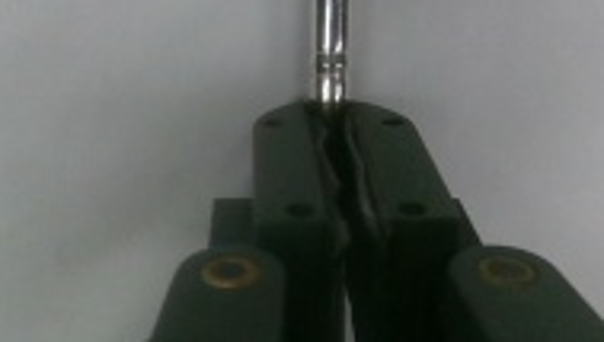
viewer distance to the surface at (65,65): 0.101 metres
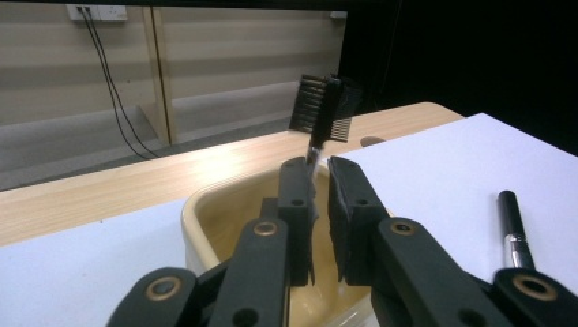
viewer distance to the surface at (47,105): 1.060 metres
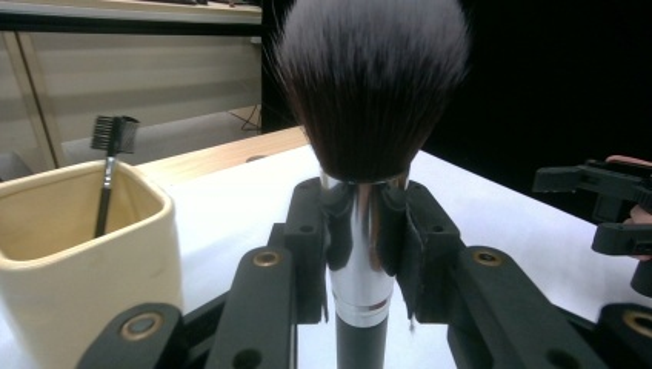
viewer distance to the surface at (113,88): 1.301 metres
